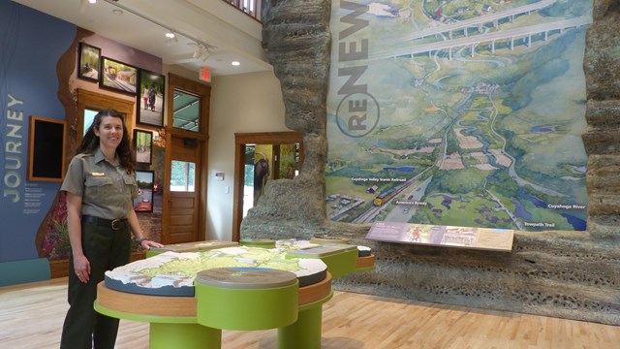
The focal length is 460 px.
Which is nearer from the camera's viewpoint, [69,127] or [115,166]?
[115,166]

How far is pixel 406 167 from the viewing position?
19.1 feet

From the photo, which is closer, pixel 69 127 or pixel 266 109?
pixel 69 127

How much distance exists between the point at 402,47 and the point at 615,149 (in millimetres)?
2687

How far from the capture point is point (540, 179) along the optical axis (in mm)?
5105

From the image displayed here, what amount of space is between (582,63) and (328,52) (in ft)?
10.0

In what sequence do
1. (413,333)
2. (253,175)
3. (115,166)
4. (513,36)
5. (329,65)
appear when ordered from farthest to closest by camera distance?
(253,175) → (329,65) → (513,36) → (413,333) → (115,166)

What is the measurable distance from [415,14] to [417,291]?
348cm

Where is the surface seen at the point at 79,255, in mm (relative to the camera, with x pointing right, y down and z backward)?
(-1155, 406, -2312)

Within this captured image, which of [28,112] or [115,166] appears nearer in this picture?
[115,166]

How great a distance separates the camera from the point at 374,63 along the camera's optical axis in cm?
611

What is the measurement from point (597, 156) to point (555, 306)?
5.27 ft

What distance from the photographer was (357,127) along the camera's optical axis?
615cm

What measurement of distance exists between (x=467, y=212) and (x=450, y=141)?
88cm

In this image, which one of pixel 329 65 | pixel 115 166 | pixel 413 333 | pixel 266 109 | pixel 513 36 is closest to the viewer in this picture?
pixel 115 166

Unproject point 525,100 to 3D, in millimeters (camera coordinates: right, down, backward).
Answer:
(2466, -848, -5270)

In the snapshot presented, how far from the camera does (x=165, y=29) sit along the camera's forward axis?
6.41m

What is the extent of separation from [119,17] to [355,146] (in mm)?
3492

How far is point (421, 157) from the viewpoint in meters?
5.73

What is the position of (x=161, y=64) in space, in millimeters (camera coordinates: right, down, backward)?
(-2525, -1867, -7820)

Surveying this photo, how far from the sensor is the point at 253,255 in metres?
2.71

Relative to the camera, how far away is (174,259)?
2.38m

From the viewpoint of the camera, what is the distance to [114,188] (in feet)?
8.14
